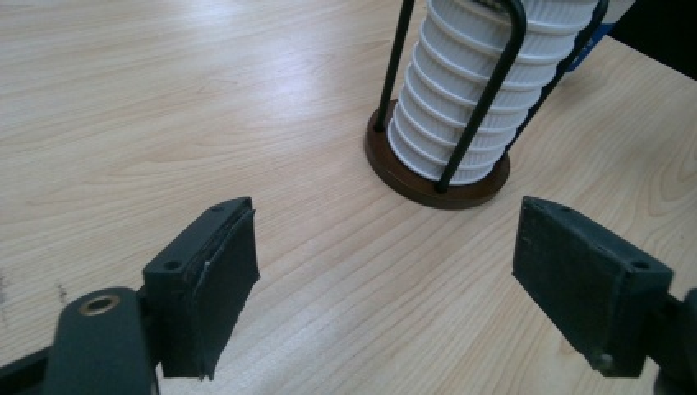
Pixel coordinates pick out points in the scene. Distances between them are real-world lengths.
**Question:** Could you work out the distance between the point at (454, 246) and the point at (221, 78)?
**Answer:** Close to 0.220 metres.

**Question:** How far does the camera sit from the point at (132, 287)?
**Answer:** That's 0.172 metres.

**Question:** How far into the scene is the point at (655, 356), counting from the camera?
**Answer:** 0.064 metres from the camera.

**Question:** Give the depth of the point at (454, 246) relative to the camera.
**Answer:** Somewhere near 0.220 metres.

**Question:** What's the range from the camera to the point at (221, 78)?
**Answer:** Approximately 0.286 metres.

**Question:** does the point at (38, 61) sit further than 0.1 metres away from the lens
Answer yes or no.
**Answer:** Yes

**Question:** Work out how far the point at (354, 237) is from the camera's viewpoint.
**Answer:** Roughly 0.212 metres.

